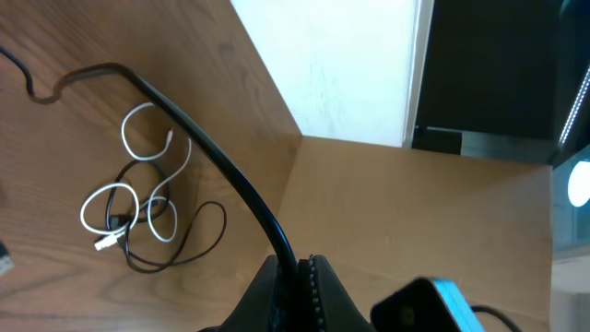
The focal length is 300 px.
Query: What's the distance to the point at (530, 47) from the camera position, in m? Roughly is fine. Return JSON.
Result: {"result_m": 0.66}
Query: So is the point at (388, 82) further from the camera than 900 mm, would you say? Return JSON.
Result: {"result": false}
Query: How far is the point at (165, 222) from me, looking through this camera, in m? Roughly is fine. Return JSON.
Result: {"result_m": 0.54}
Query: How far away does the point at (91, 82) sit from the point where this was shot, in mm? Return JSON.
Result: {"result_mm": 371}
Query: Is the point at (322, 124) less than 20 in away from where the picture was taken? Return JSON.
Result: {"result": false}
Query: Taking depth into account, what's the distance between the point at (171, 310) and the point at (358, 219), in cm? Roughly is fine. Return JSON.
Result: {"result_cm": 58}
